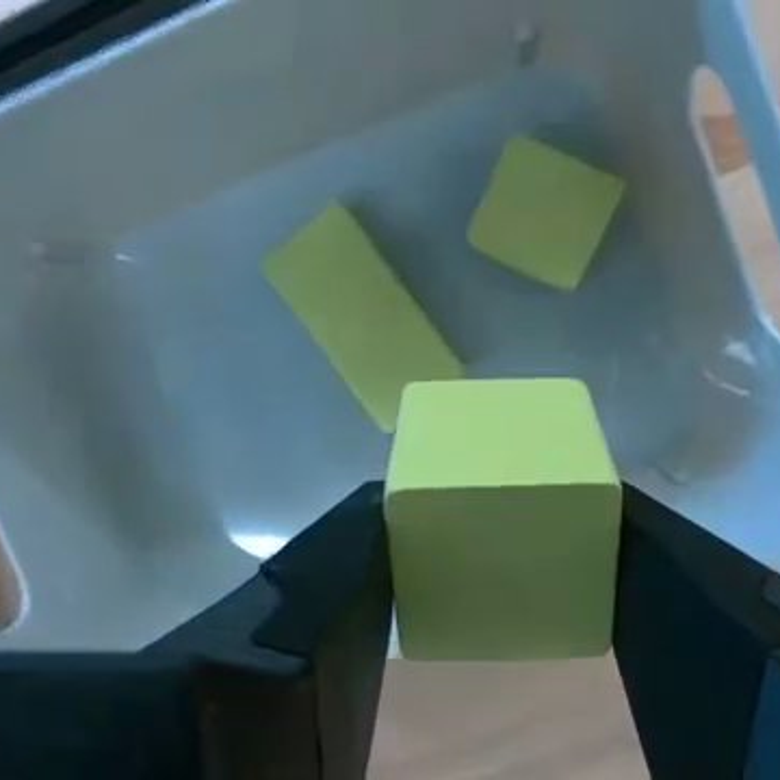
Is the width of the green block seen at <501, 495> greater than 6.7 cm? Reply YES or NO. NO.
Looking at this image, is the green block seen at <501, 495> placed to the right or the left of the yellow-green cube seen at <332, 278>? Right.
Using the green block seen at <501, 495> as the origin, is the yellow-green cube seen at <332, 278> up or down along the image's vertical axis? Up.
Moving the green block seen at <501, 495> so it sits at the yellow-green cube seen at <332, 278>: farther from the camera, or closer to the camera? Farther.
